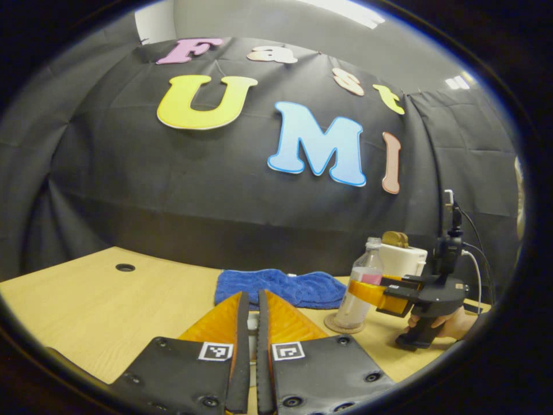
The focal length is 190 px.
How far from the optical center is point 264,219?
1.955ft

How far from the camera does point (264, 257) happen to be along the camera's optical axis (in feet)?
1.966

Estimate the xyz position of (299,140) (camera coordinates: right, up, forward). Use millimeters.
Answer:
(89, 275, 635)

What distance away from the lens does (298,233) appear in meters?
0.632

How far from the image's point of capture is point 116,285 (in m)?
0.261

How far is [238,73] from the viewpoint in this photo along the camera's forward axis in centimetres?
59.6

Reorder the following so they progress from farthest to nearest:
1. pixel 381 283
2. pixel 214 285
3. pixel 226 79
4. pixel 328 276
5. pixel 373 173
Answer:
pixel 373 173
pixel 226 79
pixel 328 276
pixel 214 285
pixel 381 283

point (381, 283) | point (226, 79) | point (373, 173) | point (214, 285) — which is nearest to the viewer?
point (381, 283)

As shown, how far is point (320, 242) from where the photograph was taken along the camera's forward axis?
0.659 meters

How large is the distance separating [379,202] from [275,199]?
1.591 feet

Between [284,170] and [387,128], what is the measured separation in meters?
0.720

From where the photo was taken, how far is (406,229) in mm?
818

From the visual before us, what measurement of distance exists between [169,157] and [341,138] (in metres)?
0.658

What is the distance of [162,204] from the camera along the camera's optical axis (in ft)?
1.634

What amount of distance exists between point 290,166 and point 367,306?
0.525 metres

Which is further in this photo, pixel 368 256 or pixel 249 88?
pixel 249 88

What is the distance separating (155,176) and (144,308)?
1.465 feet

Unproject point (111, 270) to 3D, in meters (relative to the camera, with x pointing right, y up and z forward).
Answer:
(-0.428, -0.191, 0.311)

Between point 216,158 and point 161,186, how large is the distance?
207 millimetres

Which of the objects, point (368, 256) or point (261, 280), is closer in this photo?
point (368, 256)

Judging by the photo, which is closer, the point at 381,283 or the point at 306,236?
the point at 381,283

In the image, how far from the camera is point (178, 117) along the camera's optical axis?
0.507 metres

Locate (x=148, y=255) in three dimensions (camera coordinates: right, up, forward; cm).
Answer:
(-42.6, -18.6, 49.5)
